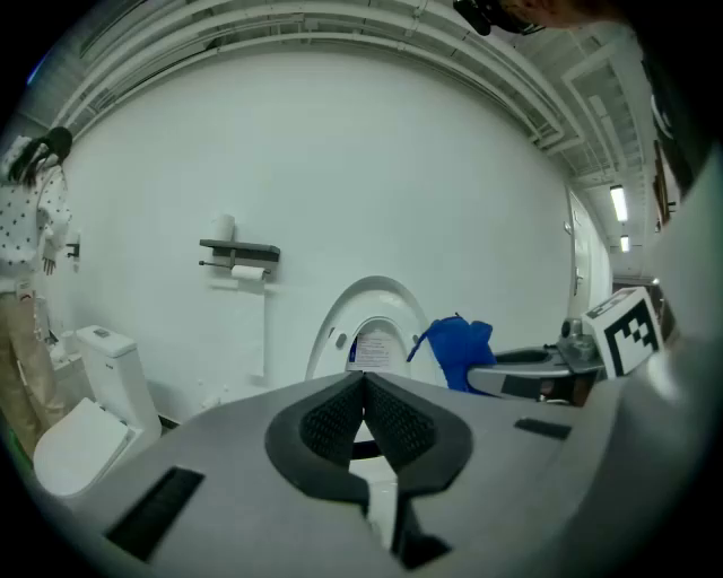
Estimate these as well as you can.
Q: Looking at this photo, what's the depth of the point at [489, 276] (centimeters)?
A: 78.5 centimeters
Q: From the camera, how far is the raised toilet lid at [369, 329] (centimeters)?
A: 52.4 centimeters
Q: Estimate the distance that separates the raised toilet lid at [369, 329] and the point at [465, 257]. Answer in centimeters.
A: 59.8 centimeters
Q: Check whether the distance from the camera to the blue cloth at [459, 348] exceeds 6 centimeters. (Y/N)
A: Y
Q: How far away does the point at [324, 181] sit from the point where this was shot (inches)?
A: 24.3 inches
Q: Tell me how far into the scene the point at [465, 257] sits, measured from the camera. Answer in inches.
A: 29.4 inches
